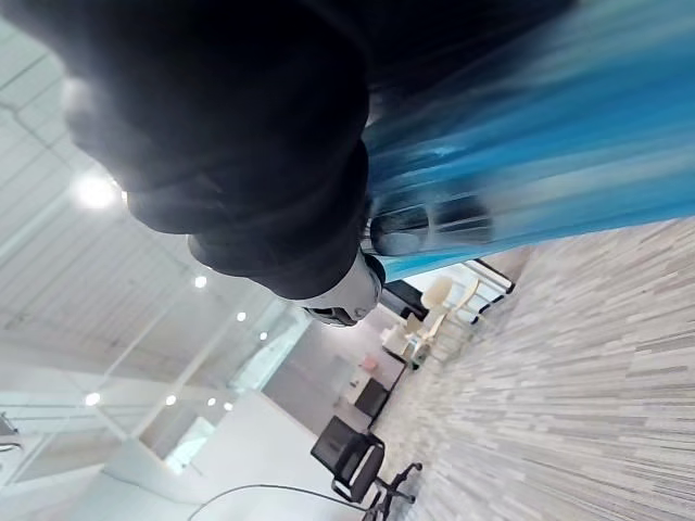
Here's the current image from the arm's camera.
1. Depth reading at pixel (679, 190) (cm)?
Roughly 11.9 cm.
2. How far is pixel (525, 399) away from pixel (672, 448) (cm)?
Roughly 99.0 cm in a straight line.
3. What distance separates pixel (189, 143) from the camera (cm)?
The camera is 11.3 cm from pixel (189, 143).
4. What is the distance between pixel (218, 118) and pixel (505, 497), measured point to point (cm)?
Approximately 196.0 cm.
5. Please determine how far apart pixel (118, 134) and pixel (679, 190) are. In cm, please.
roughly 18.3 cm
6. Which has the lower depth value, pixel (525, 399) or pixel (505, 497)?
It looks like pixel (505, 497) is nearer.
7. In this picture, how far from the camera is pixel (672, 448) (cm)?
Roughly 90.5 cm from the viewpoint.
